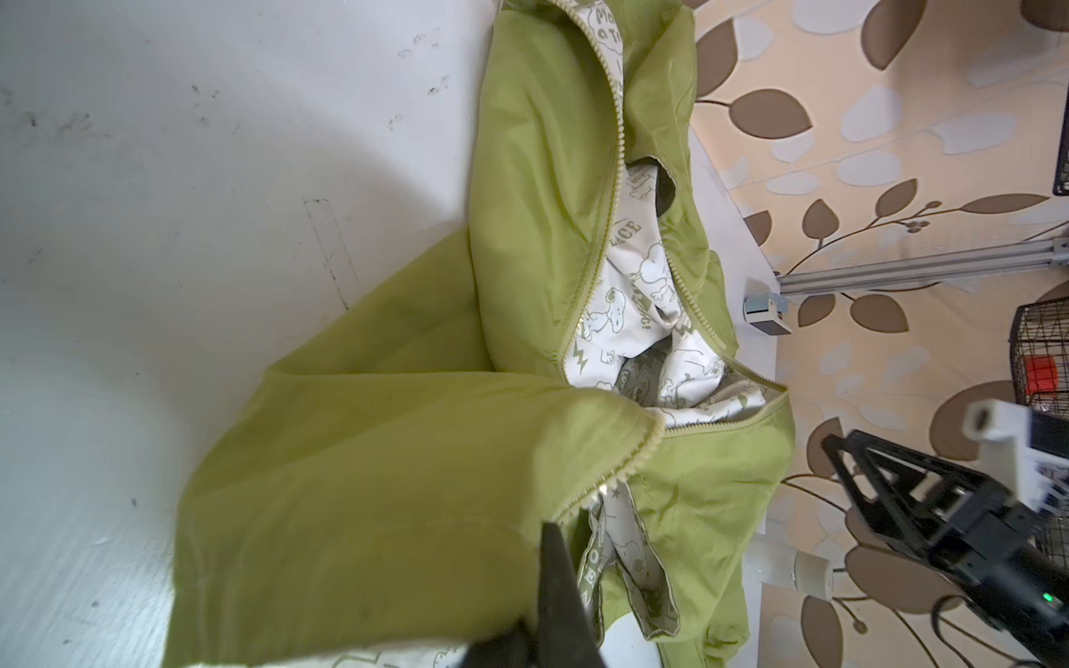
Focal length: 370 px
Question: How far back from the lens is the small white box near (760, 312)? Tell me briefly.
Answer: Roughly 63.4cm from the viewpoint.

